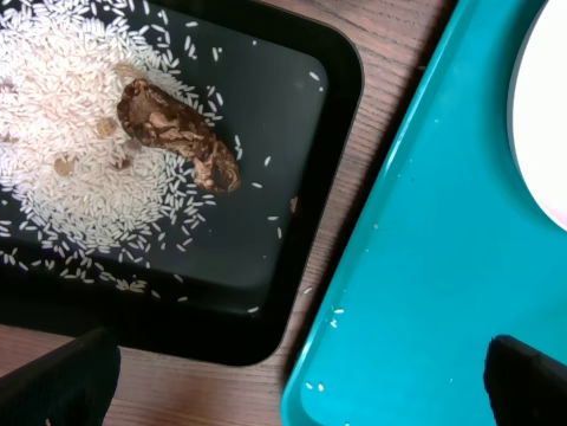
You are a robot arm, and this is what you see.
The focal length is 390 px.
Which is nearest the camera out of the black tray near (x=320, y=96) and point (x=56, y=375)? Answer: Point (x=56, y=375) is nearer.
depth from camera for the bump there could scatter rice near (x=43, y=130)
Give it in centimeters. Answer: The camera is 21.1 centimeters from the bump there could scatter rice near (x=43, y=130).
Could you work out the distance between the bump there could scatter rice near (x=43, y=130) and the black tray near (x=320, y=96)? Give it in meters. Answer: Close to 0.151 meters.
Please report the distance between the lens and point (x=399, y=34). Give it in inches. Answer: 8.2 inches from the camera.
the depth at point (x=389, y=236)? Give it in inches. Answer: About 9.5 inches.
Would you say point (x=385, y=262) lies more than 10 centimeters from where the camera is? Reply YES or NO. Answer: YES.
